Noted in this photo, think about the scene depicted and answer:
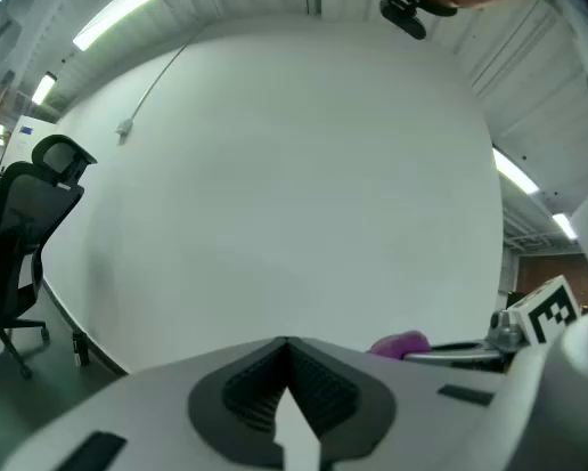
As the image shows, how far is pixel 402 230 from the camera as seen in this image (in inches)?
20.07

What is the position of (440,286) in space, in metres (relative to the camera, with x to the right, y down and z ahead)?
(0.501, 0.162, 0.466)

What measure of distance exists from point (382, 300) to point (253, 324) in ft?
1.36

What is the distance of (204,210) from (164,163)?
33.1 centimetres

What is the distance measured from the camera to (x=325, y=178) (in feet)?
1.83

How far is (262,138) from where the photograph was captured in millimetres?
599

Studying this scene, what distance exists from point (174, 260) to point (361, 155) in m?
0.77

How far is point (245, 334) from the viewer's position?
1.601 ft

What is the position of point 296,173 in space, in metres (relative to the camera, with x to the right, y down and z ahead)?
(0.010, -0.208, 0.568)

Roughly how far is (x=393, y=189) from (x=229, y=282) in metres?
0.63

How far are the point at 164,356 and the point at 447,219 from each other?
1.20 m

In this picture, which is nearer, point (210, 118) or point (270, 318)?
point (270, 318)

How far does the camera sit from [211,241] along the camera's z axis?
545mm

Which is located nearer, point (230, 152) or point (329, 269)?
point (329, 269)

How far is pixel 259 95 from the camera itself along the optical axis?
64.2 cm

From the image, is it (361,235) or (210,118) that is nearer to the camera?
(361,235)

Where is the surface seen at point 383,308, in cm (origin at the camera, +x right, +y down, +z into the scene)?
(28.3, 22.4, 47.4)

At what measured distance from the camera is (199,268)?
53.1 cm

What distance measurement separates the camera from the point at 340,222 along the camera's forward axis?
1.739ft

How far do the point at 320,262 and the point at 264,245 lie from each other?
0.18 meters

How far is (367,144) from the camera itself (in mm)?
573
